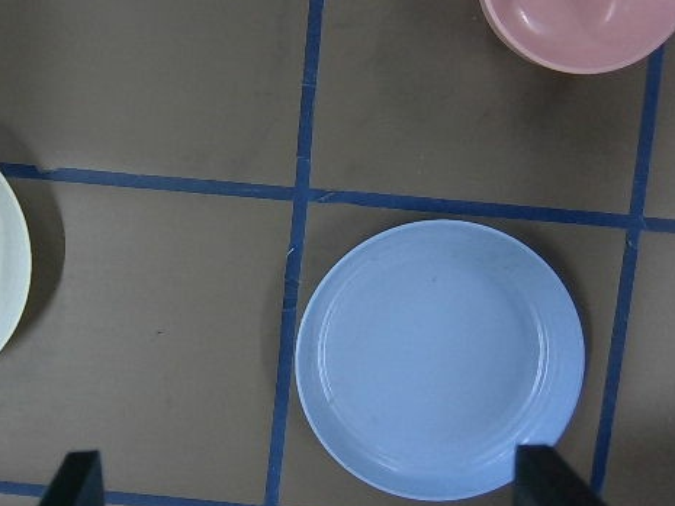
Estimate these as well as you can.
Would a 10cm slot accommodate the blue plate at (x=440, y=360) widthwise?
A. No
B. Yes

A

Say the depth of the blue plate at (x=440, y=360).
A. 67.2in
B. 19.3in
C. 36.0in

B

